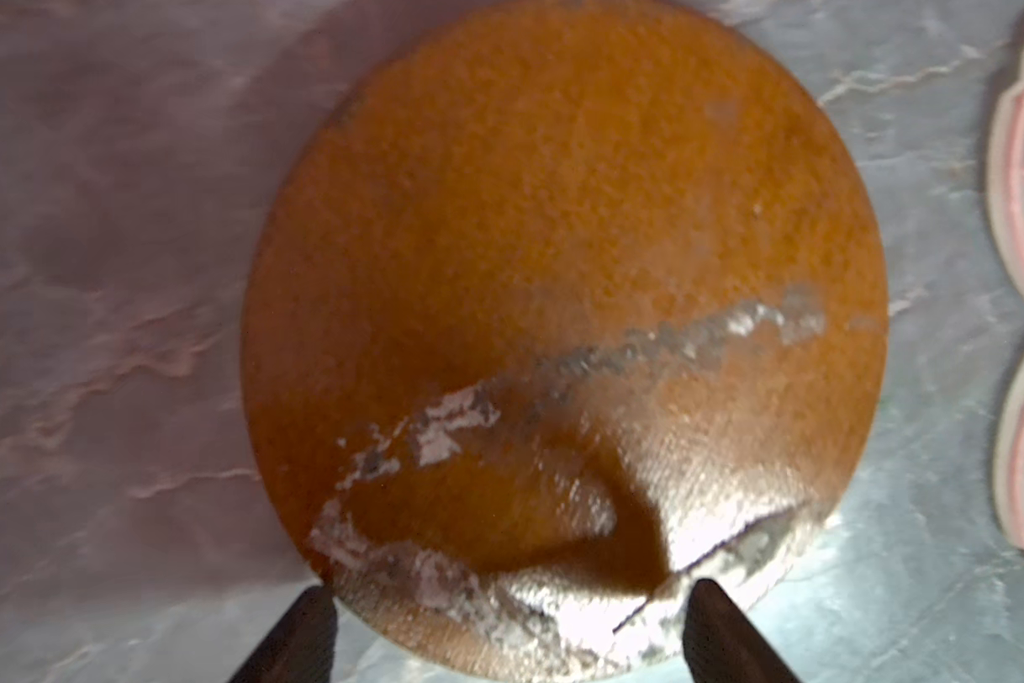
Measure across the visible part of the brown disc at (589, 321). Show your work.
Real size ≈ 10.9 cm
Edges: (278, 516), (851, 158)
Size in pixels = √((851 − 278)² + (516 − 158)²) = 676 px
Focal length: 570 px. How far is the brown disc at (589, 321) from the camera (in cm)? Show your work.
Distance from the camera = focal length × real size ÷ size in pixels = 570 × 10.9 ÷ 676 = 9.2 cm
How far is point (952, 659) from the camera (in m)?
0.129
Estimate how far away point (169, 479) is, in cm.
9.9
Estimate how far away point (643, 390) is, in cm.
9.5
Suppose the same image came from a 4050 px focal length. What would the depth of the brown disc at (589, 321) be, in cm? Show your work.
Distance from the camera = focal length × real size ÷ size in pixels = 4050 × 10.9 ÷ 676 = 65.3 cm
